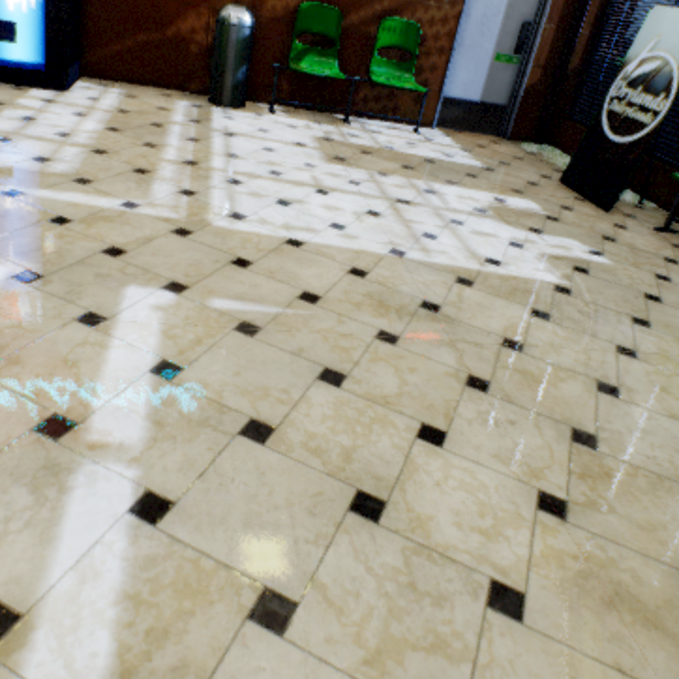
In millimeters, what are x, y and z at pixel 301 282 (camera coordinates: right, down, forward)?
(-196, -300, 3003)

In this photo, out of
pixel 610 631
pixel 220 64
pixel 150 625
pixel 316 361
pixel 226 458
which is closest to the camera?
pixel 150 625

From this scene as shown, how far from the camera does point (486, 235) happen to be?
4.10 meters

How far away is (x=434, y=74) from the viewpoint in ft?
21.6

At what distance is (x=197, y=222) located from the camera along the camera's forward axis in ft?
11.1

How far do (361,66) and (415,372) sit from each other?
16.4ft

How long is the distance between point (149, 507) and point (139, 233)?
182 centimetres

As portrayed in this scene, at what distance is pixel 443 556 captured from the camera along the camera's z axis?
70.3 inches

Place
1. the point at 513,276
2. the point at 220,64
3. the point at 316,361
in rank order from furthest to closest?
the point at 220,64 > the point at 513,276 > the point at 316,361

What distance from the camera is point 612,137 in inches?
205

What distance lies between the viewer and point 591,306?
3.42 m

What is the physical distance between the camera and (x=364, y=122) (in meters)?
6.52

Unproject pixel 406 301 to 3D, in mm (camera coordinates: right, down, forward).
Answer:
(335, -209, 3049)

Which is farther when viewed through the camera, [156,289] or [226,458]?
[156,289]

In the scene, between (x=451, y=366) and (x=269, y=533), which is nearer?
(x=269, y=533)

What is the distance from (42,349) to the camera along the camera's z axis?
2.18m

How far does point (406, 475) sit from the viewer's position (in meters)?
2.02

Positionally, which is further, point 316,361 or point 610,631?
point 316,361

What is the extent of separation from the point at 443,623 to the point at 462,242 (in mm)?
2700

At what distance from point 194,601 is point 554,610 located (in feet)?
3.09

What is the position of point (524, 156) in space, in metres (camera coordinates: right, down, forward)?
(2.05, -2.05, 6.51)

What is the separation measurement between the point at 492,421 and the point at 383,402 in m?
0.42

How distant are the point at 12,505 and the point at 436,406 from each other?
4.73 ft
